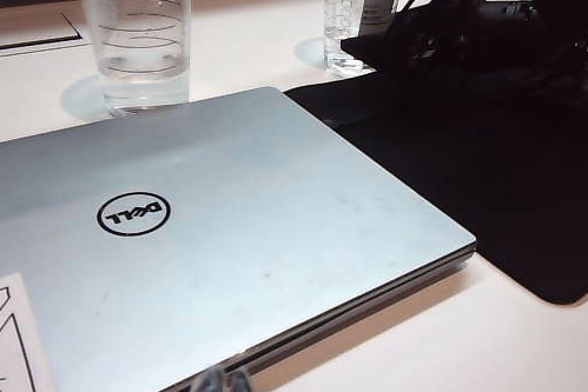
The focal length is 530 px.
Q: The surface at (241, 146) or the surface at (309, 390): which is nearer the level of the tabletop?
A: the surface at (309, 390)
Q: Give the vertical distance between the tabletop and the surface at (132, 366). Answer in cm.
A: 2.1 cm
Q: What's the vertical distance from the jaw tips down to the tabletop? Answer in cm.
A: 13.3 cm
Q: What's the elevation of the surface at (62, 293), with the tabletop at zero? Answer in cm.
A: 2.1 cm
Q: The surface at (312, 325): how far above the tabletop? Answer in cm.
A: 1.7 cm
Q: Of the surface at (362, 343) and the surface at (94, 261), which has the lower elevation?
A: the surface at (362, 343)
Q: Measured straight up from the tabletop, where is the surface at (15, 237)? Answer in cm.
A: 2.1 cm
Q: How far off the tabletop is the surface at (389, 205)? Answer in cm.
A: 2.1 cm
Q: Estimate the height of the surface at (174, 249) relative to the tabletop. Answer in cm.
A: 2.1 cm
